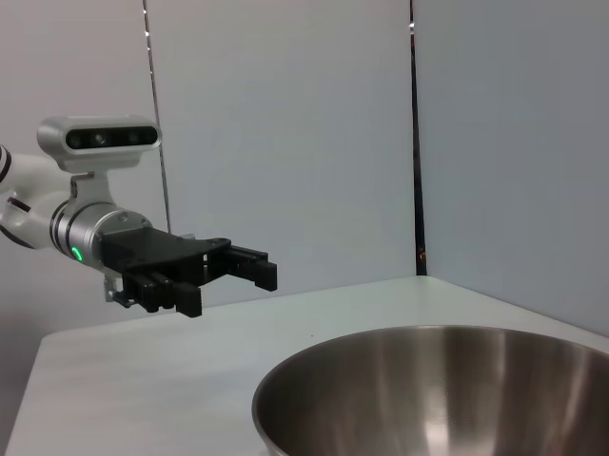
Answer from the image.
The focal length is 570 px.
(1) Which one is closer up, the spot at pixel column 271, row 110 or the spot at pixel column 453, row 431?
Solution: the spot at pixel column 453, row 431
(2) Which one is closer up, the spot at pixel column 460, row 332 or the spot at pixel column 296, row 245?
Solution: the spot at pixel column 460, row 332
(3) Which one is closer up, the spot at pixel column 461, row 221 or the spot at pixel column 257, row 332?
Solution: the spot at pixel column 257, row 332
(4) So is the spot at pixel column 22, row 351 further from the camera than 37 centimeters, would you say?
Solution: yes
